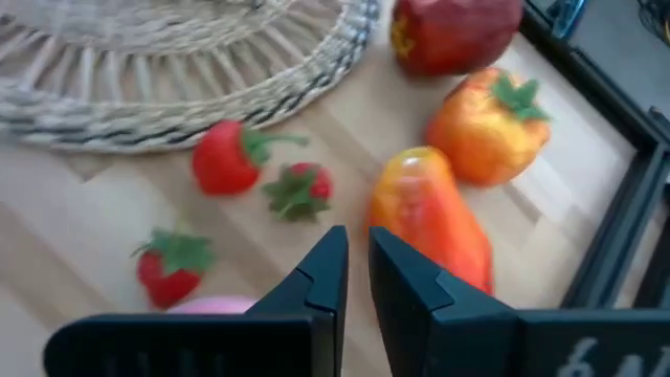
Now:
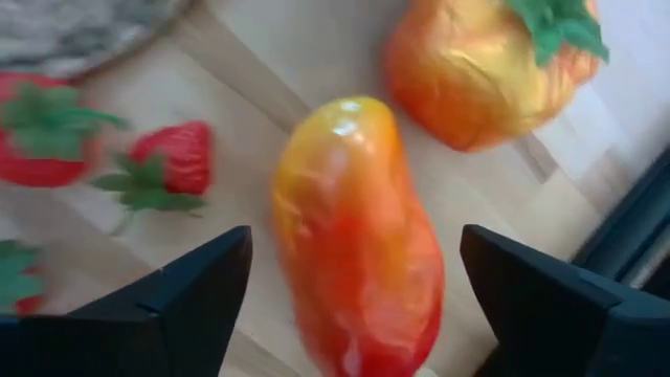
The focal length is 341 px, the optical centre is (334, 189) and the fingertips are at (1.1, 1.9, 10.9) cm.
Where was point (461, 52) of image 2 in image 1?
[477, 121]
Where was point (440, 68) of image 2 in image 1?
[467, 129]
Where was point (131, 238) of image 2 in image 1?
[265, 240]
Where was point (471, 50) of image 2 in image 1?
[483, 120]
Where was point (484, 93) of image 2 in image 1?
[493, 141]
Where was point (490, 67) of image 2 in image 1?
[495, 127]
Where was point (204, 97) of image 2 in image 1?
[317, 152]
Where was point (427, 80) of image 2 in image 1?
[460, 137]
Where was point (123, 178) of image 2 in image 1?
[281, 187]
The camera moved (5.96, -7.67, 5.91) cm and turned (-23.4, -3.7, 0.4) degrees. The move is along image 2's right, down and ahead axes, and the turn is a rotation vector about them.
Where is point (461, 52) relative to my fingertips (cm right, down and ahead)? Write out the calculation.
Same point in image 1: (477, 121)
Lens distortion: small
Without the rotation = (477, 121) rotated by (23.4, 3.7, -0.4) degrees = (534, -54)
Disparity in y = -54 - 52 = -106 px
Pixels from centre = -54 - 189 = -243 px
Depth = (focal length × move down - pixels from centre × move ahead) / disparity = (341 × (-7.67) - (-243) × 5.91) / (-106) = (-2615.47 - (-1436.13)) / (-106) = -1179.34 / (-106) = 11.1 cm
Right of the camera = (x - centre x) × depth / focal length = (461 - 334) × 11.1 / 341 = 4.1 cm
Down from the camera = (y - centre y) × depth / focal length = (52 - 189) × 11.1 / 341 = -4.5 cm
Offset = (right, down, depth) - fingertips = (4.1, -4.5, 11.1) - (1.1, 1.9, 10.9) = (3.0, -6.4, 0.2) cm
If I closed now, would that point be between the fingertips? no
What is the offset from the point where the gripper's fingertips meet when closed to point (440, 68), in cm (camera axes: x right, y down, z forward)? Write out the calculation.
Same point in image 1: (467, 129)
Lens distortion: small
Without the rotation = (467, 129) rotated by (23.4, 3.7, -0.4) degrees = (520, -42)
Disparity in y = -42 - 68 = -110 px
Pixels from centre = -42 - 189 = -231 px
Depth = (focal length × move down - pixels from centre × move ahead) / disparity = (341 × (-7.67) - (-231) × 5.91) / (-110) = (-2615.47 - (-1365.21)) / (-110) = -1250.26 / (-110) = 11.4 cm
Right of the camera = (x - centre x) × depth / focal length = (440 - 334) × 11.4 / 341 = 3.5 cm
Down from the camera = (y - centre y) × depth / focal length = (68 - 189) × 11.4 / 341 = -4.0 cm
Offset = (right, down, depth) - fingertips = (3.5, -4.0, 11.4) - (1.1, 1.9, 10.9) = (2.4, -5.9, 0.5) cm
If I closed now, would that point be between the fingertips? no
